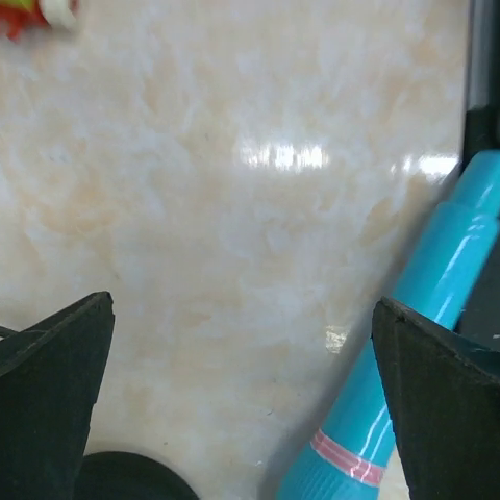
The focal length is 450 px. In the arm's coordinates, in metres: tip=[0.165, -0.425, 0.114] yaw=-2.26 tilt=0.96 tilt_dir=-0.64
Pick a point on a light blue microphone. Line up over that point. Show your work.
Light blue microphone: pixel (335, 473)
Spot straight below the gripper: (250, 301)
Offset right in the picture ≈ 0.040 m
Offset up in the picture ≈ -0.078 m
Picture right, in the arm's axes = (cos(yaw), sin(yaw)) = (cos(-2.26), sin(-2.26)) = (-0.636, -0.772)
Picture up, in the arm's axes = (-sin(yaw), cos(yaw)) = (0.772, -0.636)
Move = offset right × picture right + offset up × picture up = 0.040 × (-0.636, -0.772) + (-0.078) × (0.772, -0.636) = (-0.086, 0.019) m
Target = tip + move = (0.165, -0.425) + (-0.086, 0.019) = (0.079, -0.406) m
Distance to move = √((-0.086)² + 0.019²) = 0.088 m
Lined up before moving (within 0.02 m)? 0.088 ≥ 0.02, so no
